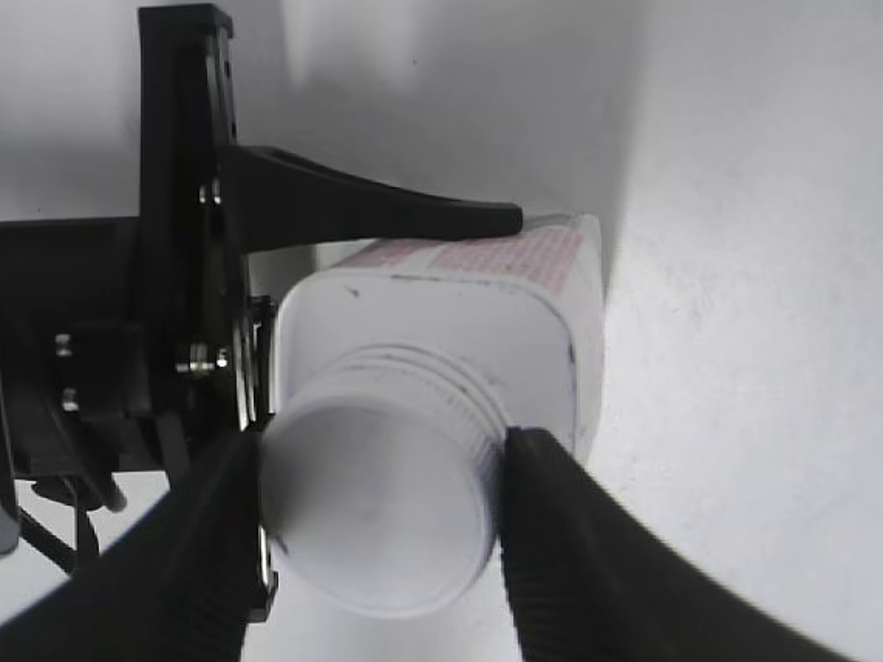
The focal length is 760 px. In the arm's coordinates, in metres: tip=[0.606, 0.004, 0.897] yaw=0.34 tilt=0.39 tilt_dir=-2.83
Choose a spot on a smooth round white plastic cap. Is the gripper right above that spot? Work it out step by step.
Smooth round white plastic cap: pixel (376, 514)
Going straight down, the gripper lands at: (384, 488)
Offset right in the image ≈ 0.001 m
Offset up in the image ≈ -0.001 m
Image right, in the arm's axes = (cos(yaw), sin(yaw)) = (cos(0.34), sin(0.34)) = (0.943, 0.333)
Image up, in the arm's axes = (-sin(yaw), cos(yaw)) = (-0.333, 0.943)
Move = offset right × image right + offset up × image up = 0.001 × (0.943, 0.333) + (-0.001) × (-0.333, 0.943) = (0.001, -0.001) m
Goal = tip + move = (0.606, 0.004) + (0.001, -0.001) = (0.607, 0.003) m
Distance to move = √(0.001² + (-0.001)²) = 0.001 m
Lined up (within 0.02 m)? 0.001 < 0.02, so yes
